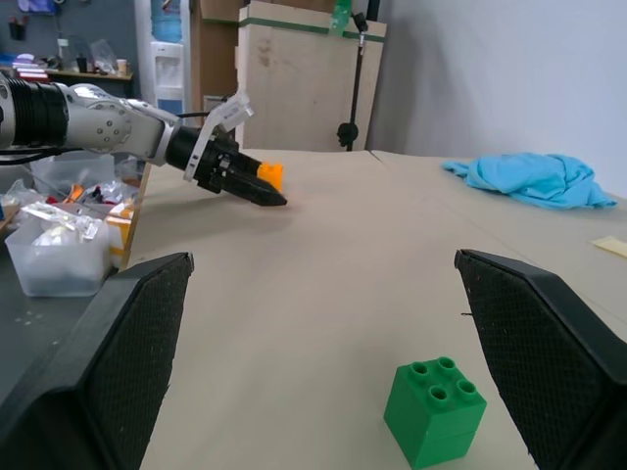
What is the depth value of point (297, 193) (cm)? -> 51.4 centimetres.
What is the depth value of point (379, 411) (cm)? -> 21.5 centimetres.
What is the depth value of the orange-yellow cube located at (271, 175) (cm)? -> 47.3 centimetres.
